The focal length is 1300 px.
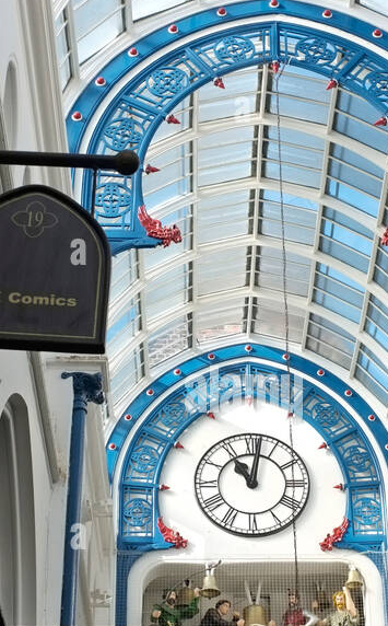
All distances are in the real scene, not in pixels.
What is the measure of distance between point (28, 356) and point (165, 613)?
10483mm

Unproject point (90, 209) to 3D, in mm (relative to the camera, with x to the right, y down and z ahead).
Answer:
(-1244, -1226, 15856)

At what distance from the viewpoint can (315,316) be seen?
914 inches

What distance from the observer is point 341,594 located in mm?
21637

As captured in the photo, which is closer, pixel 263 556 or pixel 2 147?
pixel 2 147

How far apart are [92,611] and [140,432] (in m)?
5.04

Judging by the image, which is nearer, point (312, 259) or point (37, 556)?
point (37, 556)

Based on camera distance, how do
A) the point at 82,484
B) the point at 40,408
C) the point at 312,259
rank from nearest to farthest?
the point at 40,408 < the point at 82,484 < the point at 312,259

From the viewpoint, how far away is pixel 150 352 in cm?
2341

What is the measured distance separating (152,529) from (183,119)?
7.16 metres

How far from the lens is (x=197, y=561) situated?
874 inches

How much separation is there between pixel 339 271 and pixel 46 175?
9.40 m

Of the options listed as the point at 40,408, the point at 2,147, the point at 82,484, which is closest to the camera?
the point at 2,147

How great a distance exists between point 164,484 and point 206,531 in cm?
116

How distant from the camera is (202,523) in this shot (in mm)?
22749

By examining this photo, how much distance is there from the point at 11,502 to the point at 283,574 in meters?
11.9

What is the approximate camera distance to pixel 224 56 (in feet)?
57.6

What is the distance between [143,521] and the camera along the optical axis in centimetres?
2228

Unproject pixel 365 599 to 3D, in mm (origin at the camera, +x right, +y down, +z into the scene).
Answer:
(2958, 4921, 21935)

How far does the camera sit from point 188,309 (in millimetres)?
23181

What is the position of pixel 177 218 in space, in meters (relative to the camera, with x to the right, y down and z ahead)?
(-0.26, -1.50, 21.15)

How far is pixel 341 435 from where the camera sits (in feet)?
76.5

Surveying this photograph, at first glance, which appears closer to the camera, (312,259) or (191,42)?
(191,42)
